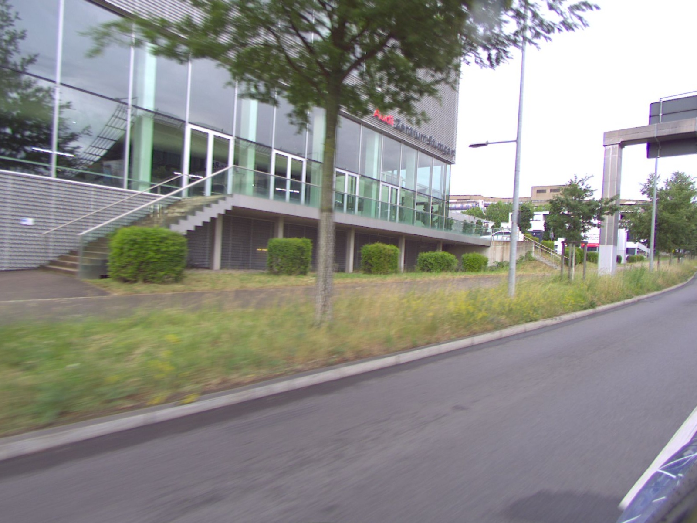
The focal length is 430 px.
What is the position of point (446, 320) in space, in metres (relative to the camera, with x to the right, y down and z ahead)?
(1.80, 1.06, 8.12)

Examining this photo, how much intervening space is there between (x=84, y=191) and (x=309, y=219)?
9601 mm

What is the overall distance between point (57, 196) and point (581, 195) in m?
19.3

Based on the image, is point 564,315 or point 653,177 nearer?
point 564,315

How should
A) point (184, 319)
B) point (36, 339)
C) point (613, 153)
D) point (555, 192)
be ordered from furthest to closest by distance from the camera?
point (613, 153) → point (555, 192) → point (184, 319) → point (36, 339)

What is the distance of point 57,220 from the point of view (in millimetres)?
14493

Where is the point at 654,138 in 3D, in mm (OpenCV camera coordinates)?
(14389, -5566, 21171)

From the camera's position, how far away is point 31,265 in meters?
13.9

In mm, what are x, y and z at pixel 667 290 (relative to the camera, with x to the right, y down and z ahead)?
(15103, 1326, 21452)

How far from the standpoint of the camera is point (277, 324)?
24.5ft

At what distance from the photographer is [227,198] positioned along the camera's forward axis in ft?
51.1

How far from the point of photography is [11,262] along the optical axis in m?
13.5

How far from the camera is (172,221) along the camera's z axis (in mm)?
14193

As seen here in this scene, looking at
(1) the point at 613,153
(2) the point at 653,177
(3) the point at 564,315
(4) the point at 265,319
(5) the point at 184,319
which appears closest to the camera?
(5) the point at 184,319

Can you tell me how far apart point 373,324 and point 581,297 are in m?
8.20

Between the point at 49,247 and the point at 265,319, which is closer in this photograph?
the point at 265,319

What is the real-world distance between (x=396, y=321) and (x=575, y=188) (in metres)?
12.9

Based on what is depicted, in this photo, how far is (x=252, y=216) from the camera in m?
21.0

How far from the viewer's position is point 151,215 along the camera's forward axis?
54.4 ft

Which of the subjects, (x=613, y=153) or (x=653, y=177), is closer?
(x=613, y=153)

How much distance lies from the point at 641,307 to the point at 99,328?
49.9 ft

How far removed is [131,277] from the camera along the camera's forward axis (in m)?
11.2

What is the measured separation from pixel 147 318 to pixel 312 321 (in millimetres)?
2686
